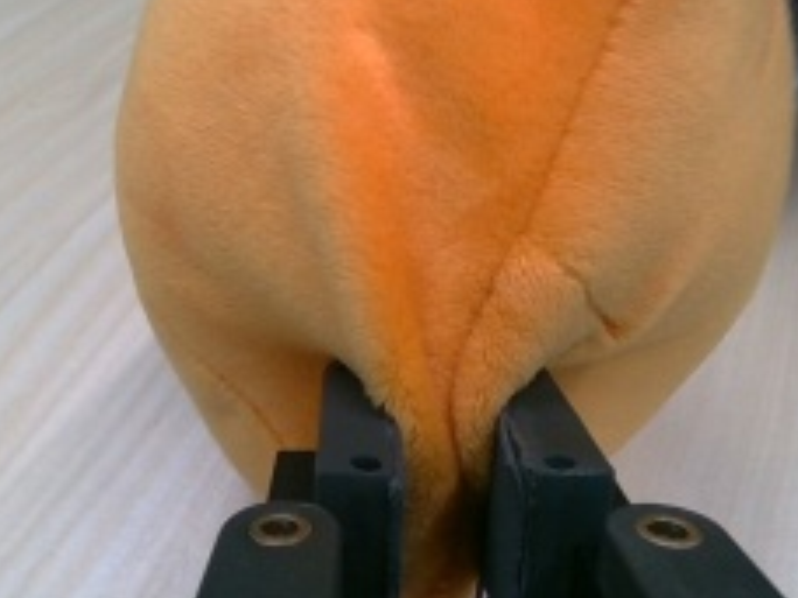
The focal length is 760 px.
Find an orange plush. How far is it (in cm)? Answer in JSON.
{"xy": [453, 145], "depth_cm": 8.5}
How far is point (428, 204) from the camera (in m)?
0.09
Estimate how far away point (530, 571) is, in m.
0.08
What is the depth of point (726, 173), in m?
0.09
